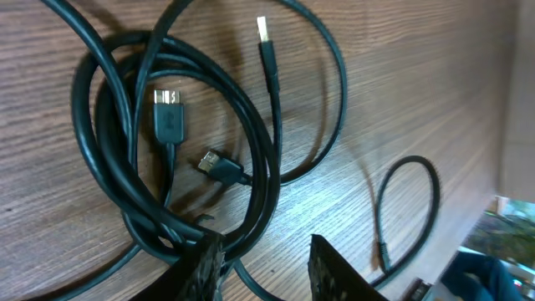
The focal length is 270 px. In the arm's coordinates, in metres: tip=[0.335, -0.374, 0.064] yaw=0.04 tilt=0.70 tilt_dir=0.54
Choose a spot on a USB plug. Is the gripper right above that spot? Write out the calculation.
USB plug: at (170, 130)
Where the gripper would land: (186, 193)
Gap right in the picture ~ -0.011 m
Gap up in the picture ~ 0.037 m
Picture right, in the arm's axes = (cos(yaw), sin(yaw)) = (cos(0.04), sin(0.04)) = (0.999, 0.040)
Picture up, in the arm's axes = (-sin(yaw), cos(yaw)) = (-0.040, 0.999)
Move = gap right * picture right + gap up * picture up = -0.011 * (0.999, 0.040) + 0.037 * (-0.040, 0.999) = (-0.012, 0.037) m
Goal = tip + move = (0.335, -0.374) + (-0.012, 0.037) = (0.323, -0.337) m
Distance to move = sqrt((-0.012)**2 + 0.037**2) = 0.039 m
Lined up (within 0.02 m)? 0.039 >= 0.02, so no
